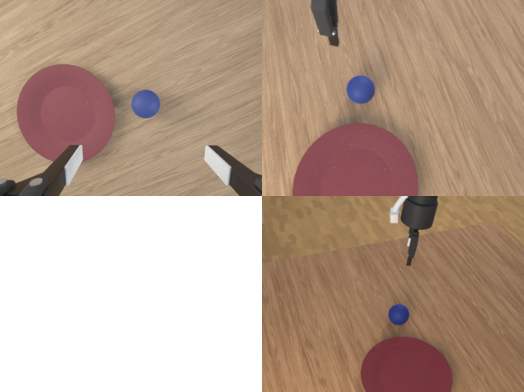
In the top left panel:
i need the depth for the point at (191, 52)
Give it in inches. From where the picture was taken, the point at (191, 52) is about 14.2 in away.
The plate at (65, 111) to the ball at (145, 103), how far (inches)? From the plate at (65, 111) to the ball at (145, 103) it is 8.6 in.
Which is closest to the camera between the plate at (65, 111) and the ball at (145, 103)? In the depth comparison of the plate at (65, 111) and the ball at (145, 103), the closer one is the ball.
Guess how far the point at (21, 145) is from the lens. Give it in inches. The range from the camera to the point at (21, 145) is 16.5 in.
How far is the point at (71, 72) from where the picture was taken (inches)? The camera sees the point at (71, 72) at a depth of 14.7 in.
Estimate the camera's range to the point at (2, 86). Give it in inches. From where the picture was taken, the point at (2, 86) is about 16.0 in away.
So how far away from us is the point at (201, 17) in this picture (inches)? The image puts the point at (201, 17) at a depth of 13.9 in.
